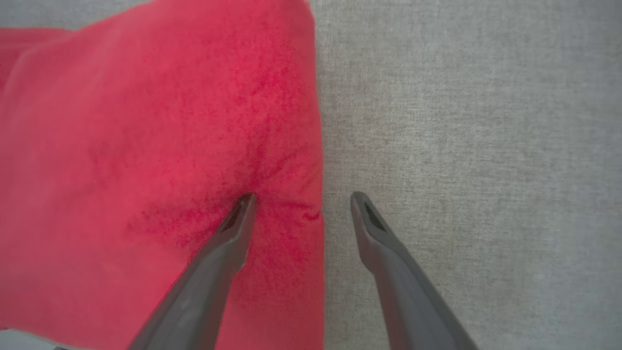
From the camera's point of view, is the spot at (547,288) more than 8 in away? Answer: no
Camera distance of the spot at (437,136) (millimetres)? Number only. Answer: 108
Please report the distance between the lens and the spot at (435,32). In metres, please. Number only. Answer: 0.109
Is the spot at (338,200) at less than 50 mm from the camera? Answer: no
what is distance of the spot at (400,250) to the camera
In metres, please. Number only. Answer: 0.077
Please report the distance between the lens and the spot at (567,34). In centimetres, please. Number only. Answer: 10.1
